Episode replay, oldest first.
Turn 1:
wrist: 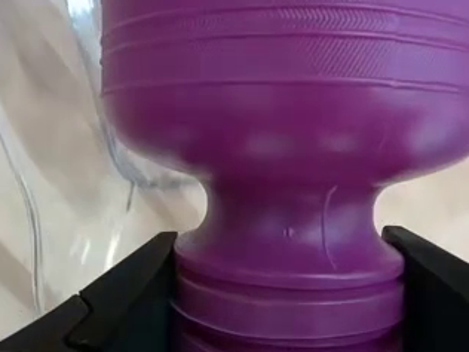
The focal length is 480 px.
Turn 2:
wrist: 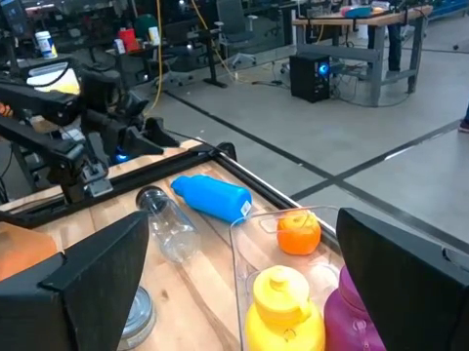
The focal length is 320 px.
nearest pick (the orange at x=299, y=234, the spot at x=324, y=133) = the orange at x=299, y=234
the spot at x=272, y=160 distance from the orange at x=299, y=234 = 198.0 cm
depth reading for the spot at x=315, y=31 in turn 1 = 7.0 cm
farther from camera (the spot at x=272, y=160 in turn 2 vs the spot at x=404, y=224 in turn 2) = the spot at x=272, y=160 in turn 2
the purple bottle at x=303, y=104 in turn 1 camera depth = 7.2 cm
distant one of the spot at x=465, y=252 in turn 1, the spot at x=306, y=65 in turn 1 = the spot at x=465, y=252 in turn 1
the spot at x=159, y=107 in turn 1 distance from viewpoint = 8.0 cm
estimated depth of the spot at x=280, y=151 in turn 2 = 261.0 cm
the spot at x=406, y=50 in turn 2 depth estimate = 337.8 cm
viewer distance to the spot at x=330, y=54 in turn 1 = 7.1 cm
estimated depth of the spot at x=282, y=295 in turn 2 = 25.8 cm
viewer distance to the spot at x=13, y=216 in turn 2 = 67.2 cm
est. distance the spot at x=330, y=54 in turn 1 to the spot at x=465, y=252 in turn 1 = 27.4 cm
